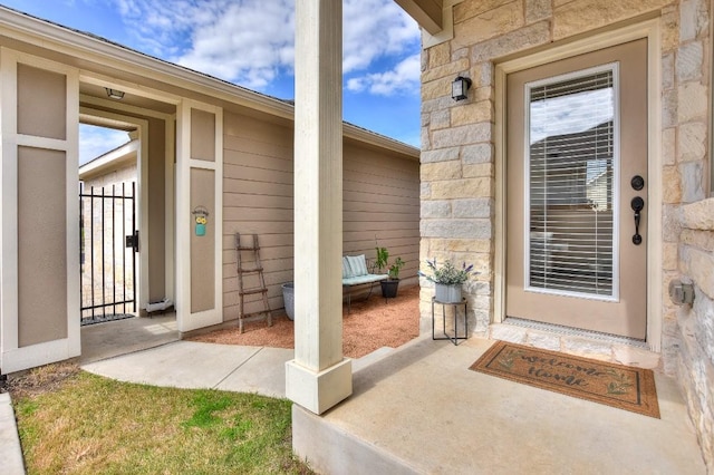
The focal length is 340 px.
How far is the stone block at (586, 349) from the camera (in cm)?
238.7
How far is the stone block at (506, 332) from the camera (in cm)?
271.5
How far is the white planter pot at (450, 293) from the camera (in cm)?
275.8
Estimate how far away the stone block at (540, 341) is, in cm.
255.1
